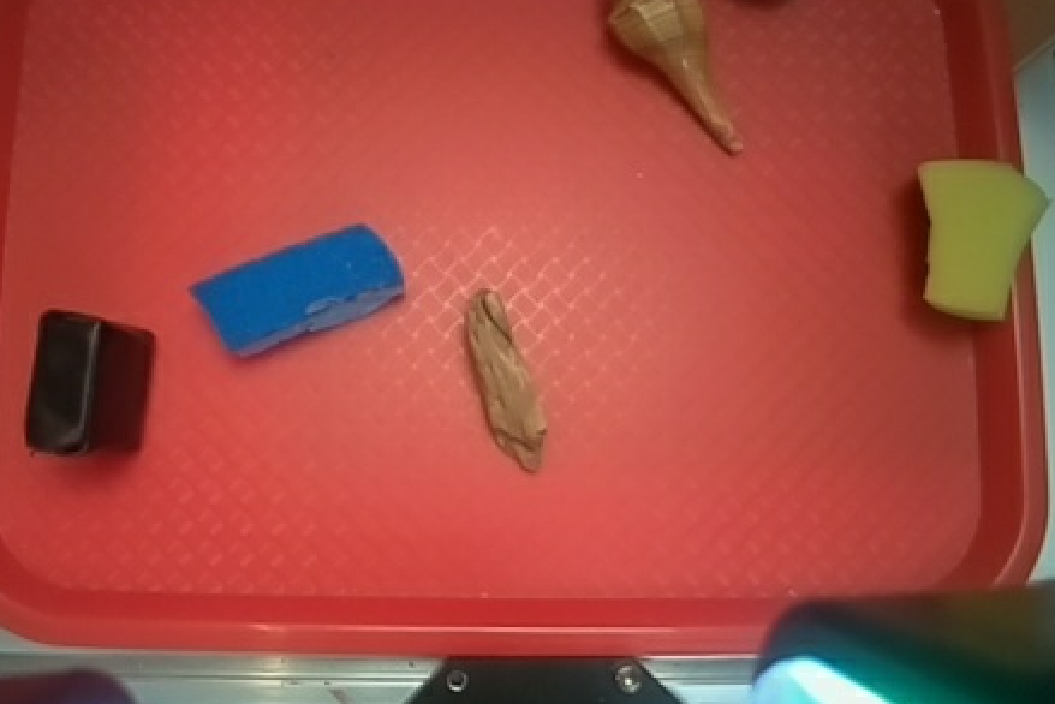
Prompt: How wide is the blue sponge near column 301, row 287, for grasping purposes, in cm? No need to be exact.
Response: 3 centimeters

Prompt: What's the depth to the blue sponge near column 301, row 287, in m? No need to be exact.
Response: 0.28 meters

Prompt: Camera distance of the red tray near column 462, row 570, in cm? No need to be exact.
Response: 30 centimeters

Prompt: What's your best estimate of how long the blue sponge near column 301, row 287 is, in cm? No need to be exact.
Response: 7 centimeters

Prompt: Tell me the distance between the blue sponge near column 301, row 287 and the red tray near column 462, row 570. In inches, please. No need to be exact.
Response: 5 inches

